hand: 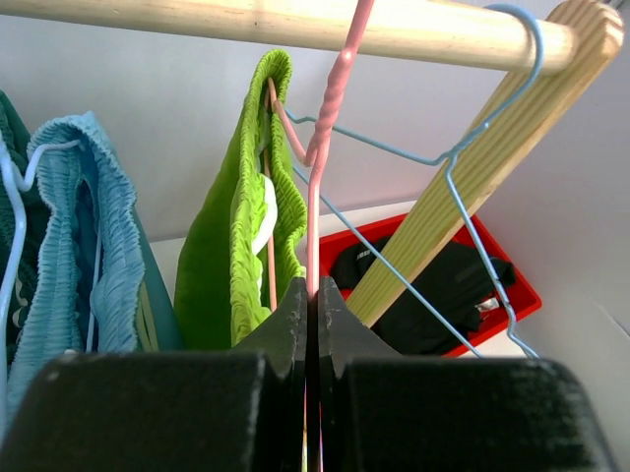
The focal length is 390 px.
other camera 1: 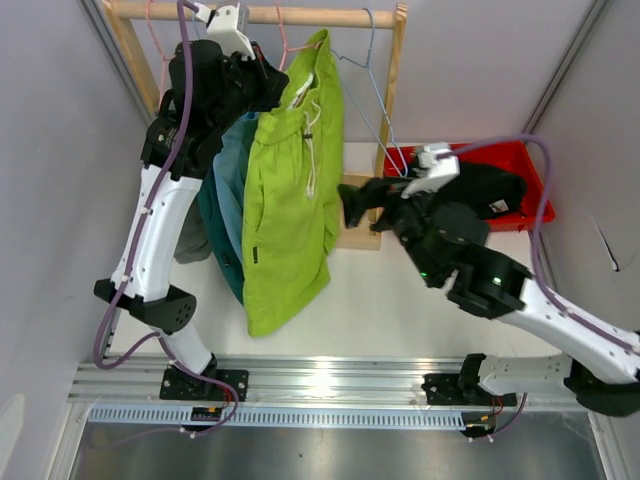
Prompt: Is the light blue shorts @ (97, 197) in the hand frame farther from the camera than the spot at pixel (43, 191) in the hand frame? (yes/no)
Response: Yes

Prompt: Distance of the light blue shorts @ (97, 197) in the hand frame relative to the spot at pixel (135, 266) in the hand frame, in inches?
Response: 3.1

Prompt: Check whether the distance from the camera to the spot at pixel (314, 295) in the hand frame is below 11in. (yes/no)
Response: Yes

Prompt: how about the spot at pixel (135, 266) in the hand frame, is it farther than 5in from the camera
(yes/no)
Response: Yes

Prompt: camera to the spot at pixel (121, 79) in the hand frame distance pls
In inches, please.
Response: 16.9

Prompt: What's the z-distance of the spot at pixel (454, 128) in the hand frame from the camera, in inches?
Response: 30.5

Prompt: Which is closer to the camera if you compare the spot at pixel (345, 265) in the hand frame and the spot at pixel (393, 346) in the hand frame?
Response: spot at pixel (393, 346) in the hand frame

